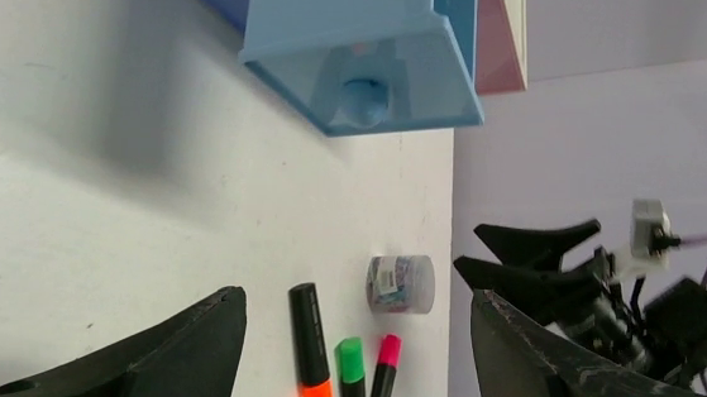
Q1. my fingertips and the orange marker at pixel (309, 334), less than 50 cm apart?
A1. Yes.

